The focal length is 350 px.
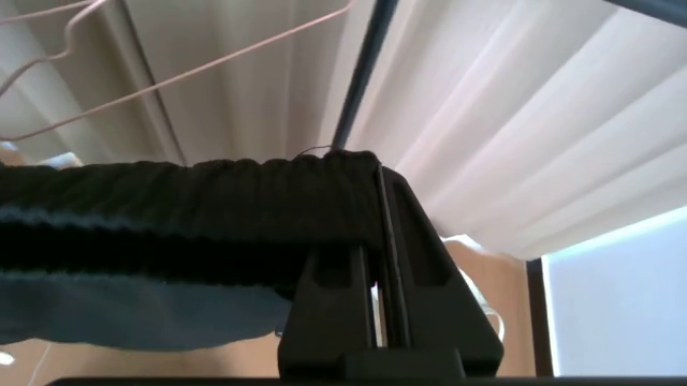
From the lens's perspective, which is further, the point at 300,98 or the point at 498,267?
the point at 498,267

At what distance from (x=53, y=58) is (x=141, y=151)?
35.9cm

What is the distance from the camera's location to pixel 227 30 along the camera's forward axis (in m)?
0.654

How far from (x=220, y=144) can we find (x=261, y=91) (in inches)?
11.38

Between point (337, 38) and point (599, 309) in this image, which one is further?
point (599, 309)

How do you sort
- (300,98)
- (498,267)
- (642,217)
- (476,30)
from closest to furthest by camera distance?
(476,30), (300,98), (642,217), (498,267)

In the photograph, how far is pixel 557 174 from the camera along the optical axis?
0.946m

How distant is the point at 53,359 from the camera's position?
3.450 ft

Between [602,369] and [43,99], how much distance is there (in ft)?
5.753

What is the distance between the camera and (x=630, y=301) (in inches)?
39.84

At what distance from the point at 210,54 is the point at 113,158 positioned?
631 millimetres

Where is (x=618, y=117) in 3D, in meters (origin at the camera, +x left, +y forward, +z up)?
(-0.580, 0.723, 0.160)

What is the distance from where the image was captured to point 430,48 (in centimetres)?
64.3

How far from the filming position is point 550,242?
1329mm

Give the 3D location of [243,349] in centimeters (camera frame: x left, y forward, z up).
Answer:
(33.4, 116.5, -52.4)

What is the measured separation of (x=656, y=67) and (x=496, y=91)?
254mm

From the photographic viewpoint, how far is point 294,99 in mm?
818

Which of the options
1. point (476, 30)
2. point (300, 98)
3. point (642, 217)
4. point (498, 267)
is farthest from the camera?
point (498, 267)

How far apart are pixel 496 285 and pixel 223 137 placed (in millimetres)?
1224

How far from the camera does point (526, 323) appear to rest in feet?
4.625

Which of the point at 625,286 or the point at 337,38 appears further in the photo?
the point at 625,286

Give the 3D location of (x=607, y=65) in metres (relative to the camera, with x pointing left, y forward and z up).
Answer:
(-0.469, 0.611, 0.227)

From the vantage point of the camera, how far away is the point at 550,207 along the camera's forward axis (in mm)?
1109
